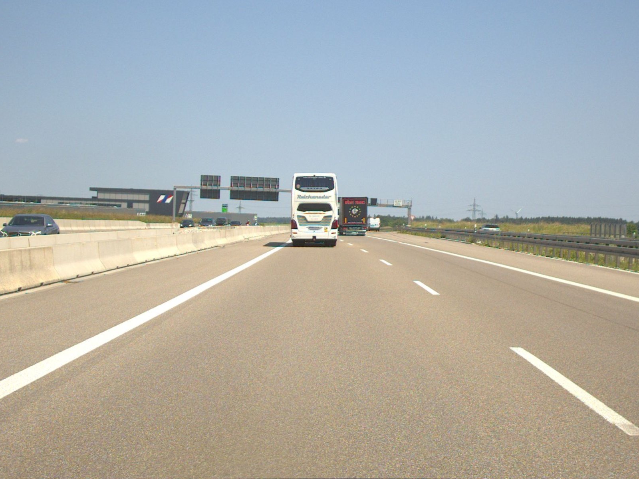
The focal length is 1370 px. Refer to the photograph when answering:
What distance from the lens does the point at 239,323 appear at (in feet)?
63.7

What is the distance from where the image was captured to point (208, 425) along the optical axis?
9.89m

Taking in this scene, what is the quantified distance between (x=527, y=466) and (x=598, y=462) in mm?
546

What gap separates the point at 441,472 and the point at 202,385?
4608 millimetres

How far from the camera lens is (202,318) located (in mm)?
20388

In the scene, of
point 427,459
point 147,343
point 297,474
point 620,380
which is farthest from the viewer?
point 147,343

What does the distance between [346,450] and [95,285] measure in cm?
2037

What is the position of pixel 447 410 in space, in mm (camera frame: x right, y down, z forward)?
(1015, 1345, 10790)

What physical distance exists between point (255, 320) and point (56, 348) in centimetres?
457

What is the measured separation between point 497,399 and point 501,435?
1837 millimetres

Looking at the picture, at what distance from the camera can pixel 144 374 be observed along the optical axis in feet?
43.4

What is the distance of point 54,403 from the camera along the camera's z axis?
36.1 feet

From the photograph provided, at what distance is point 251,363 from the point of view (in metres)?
14.0

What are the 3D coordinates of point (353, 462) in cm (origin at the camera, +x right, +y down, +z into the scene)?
(21, 139, 859)

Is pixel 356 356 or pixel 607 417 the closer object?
pixel 607 417

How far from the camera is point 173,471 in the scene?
8165 millimetres

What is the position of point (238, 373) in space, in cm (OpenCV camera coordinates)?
(-78, 129, 1327)

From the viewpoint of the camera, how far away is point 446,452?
8905mm

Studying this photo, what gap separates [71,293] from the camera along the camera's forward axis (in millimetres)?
25822

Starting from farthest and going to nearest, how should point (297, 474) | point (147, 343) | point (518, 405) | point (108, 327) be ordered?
point (108, 327) > point (147, 343) > point (518, 405) > point (297, 474)

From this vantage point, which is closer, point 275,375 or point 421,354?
point 275,375

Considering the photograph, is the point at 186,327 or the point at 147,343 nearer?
the point at 147,343

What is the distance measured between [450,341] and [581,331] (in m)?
2.67
